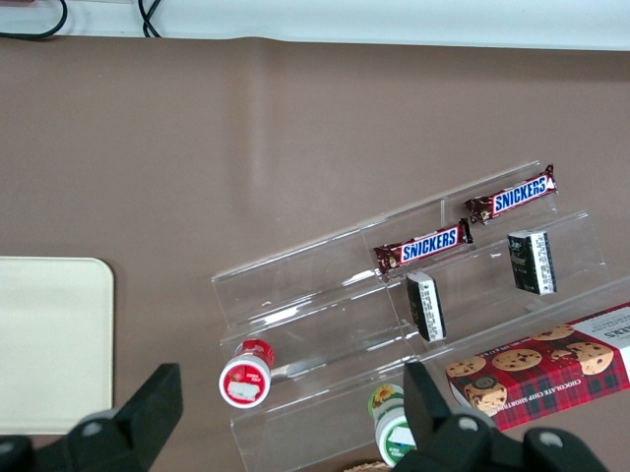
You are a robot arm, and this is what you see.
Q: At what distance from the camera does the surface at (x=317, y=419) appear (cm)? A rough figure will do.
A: approximately 52 cm
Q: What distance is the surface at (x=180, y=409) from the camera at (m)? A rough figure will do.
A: approximately 0.14 m
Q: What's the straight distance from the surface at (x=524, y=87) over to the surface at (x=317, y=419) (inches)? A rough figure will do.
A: approximately 22 in
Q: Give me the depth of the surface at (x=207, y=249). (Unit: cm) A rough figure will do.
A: approximately 57 cm
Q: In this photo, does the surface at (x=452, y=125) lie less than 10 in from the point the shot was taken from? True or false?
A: false
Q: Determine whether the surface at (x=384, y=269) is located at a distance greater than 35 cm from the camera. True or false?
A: true
